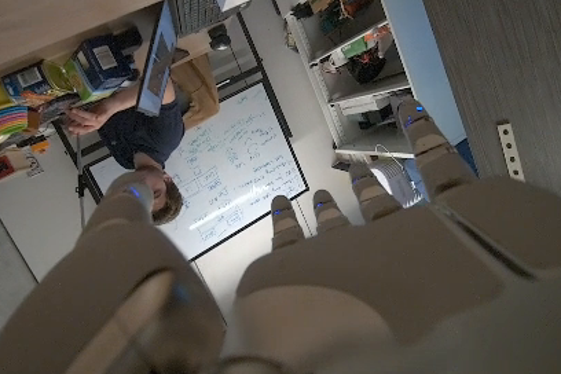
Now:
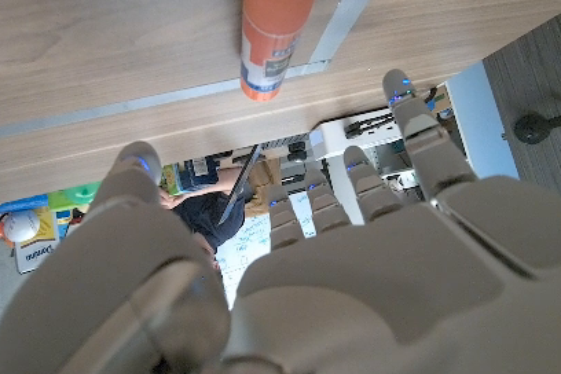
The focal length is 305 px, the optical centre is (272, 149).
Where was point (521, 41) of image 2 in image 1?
out of view
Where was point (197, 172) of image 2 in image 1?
[103, 65]
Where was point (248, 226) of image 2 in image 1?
[192, 137]
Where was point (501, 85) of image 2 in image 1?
out of view
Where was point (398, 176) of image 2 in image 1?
[329, 57]
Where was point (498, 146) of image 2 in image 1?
out of view
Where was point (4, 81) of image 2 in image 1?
out of view
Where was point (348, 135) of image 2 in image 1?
out of view
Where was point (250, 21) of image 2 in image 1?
out of view
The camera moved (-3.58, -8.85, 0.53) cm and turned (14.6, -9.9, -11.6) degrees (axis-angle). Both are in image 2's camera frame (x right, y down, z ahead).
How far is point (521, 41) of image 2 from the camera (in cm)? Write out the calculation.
Same point in image 1: out of view, so can't triangulate
Depth by eye ≈ 96.9 cm
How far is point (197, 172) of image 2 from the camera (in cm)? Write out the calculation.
Same point in image 1: (103, 65)
Lens distortion: small, but non-square pixels can throw off triangulation
Depth by eye ≈ 67.0 cm
